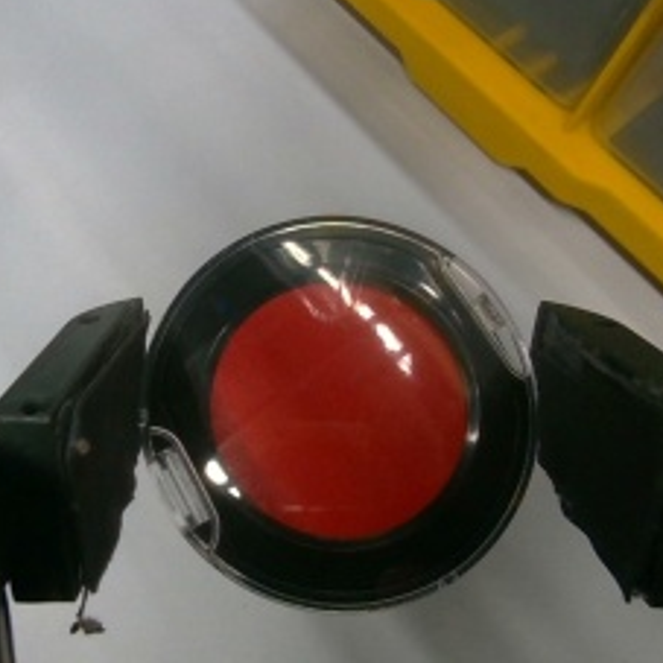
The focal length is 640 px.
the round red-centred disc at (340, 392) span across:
3.3 centimeters.
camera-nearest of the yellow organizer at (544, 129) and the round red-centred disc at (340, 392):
The round red-centred disc.
